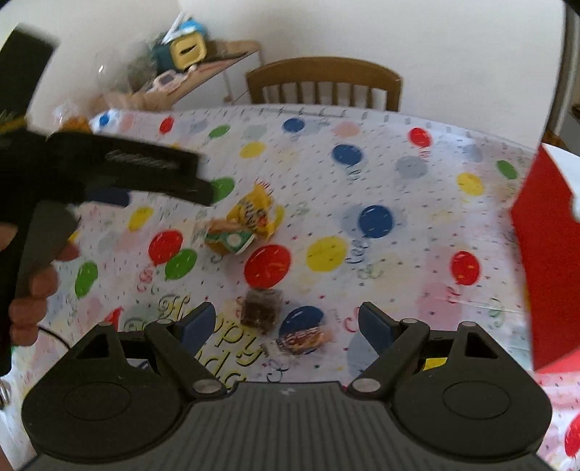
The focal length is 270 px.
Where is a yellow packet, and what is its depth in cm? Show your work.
Location: (254, 211)
Edges: (248, 228), (266, 192)
Span in pixels = √((266 − 248)² + (228 − 192)²) = 40 px
Actual span ≈ 4.0 cm
Distance from the camera = focal length × actual span ÷ span in pixels = 270 × 4.0 ÷ 40 = 27.0 cm
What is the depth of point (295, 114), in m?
0.450
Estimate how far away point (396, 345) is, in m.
0.073
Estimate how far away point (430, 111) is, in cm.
90.9
